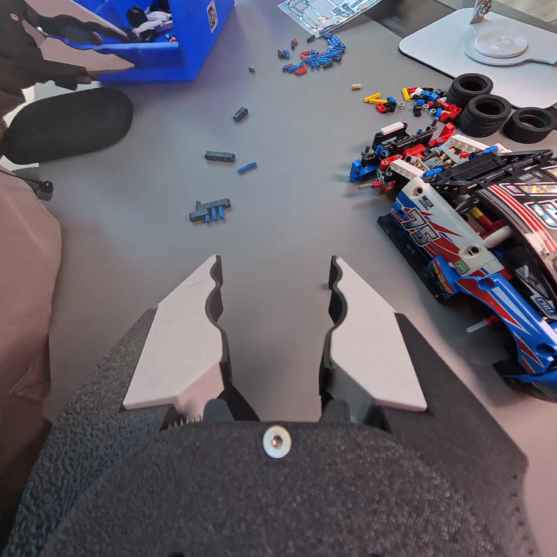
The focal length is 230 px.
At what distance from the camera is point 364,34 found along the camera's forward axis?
384 mm

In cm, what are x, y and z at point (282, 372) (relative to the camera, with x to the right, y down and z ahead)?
(0.3, 7.8, 19.2)

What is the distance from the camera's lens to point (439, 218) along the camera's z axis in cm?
18.6

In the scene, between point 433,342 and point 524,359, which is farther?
point 433,342

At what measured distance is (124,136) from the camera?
339mm

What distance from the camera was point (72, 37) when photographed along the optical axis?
0.318 meters

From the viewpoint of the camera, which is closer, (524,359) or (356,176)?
(524,359)

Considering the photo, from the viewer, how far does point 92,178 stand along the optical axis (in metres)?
0.310

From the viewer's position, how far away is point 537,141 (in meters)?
0.256

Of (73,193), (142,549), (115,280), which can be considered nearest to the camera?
(142,549)

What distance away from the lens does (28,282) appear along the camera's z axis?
0.225 meters

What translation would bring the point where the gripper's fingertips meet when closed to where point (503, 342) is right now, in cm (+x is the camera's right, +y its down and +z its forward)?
(17.8, 6.5, 3.2)

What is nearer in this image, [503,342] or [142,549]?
[142,549]

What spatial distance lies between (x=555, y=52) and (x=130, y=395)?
57.6cm

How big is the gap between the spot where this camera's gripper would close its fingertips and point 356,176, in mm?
164

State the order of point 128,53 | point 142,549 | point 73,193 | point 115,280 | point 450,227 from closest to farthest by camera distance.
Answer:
point 142,549 → point 450,227 → point 115,280 → point 73,193 → point 128,53

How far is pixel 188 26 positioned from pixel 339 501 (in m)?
0.513

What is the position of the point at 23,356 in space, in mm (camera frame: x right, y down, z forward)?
(-221, 68, 203)

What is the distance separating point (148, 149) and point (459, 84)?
0.399 m

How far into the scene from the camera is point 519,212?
15.0cm

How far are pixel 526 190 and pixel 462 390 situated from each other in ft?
0.566

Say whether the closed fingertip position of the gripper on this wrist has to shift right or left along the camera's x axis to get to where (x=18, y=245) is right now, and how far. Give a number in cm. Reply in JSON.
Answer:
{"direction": "left", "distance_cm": 25.4}

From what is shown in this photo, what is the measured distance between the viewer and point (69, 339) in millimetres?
222

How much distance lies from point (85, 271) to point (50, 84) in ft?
1.416

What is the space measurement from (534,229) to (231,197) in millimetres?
258

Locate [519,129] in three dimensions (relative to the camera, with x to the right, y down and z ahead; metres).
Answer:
(0.262, -0.162, 0.254)

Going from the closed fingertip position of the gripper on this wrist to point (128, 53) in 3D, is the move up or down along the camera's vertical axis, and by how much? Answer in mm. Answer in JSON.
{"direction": "up", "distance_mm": 312}
